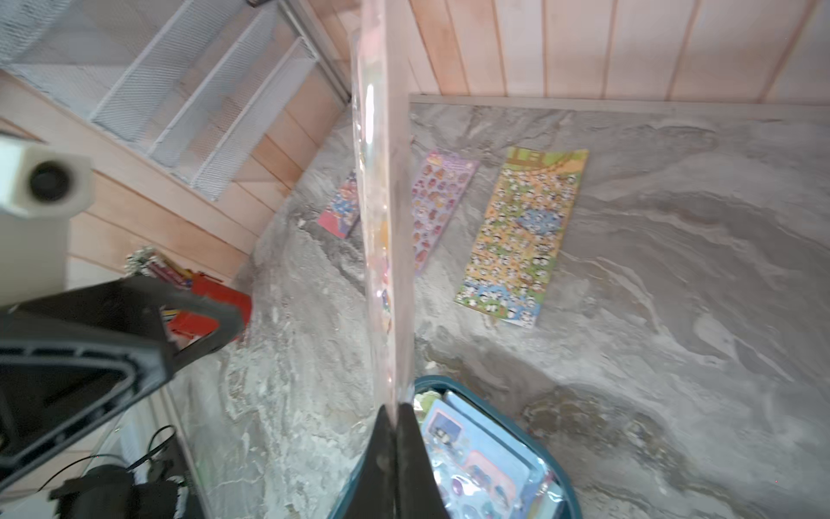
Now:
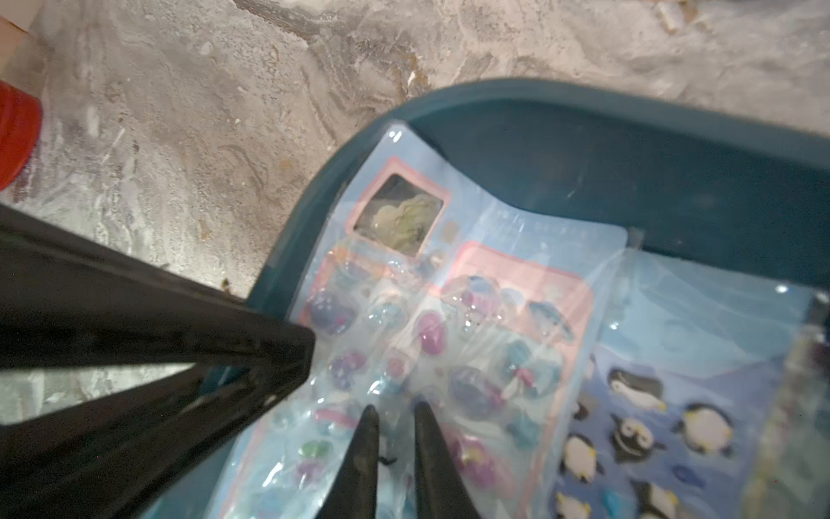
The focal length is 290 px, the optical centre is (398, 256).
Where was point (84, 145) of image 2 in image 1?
[271, 326]
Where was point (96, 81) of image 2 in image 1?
[277, 295]
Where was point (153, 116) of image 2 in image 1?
[302, 319]
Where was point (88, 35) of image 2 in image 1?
[274, 269]
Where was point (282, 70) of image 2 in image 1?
[356, 309]
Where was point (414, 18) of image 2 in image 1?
[405, 299]
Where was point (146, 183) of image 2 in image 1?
[298, 351]
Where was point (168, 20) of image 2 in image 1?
[310, 272]
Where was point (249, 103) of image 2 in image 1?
[342, 322]
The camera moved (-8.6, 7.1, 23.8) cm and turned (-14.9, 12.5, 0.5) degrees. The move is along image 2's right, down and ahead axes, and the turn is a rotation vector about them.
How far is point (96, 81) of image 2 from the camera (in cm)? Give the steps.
Match in image 1: (277, 295)
Lens distortion: small, but non-square pixels can throw off triangulation
Depth ≈ 23.9 cm
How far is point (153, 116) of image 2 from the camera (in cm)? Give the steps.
Match in image 1: (302, 319)
Lens distortion: small, but non-square pixels can throw off triangulation
Depth ≈ 20.7 cm
